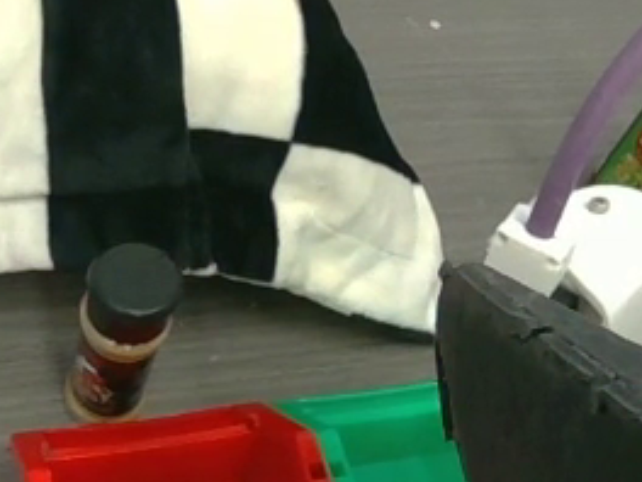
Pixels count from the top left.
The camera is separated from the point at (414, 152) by 0.686 m.
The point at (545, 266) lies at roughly 0.290 m from the camera.
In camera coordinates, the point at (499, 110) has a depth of 0.732 m.
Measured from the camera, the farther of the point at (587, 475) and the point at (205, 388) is the point at (205, 388).
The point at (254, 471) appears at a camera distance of 0.491 m.
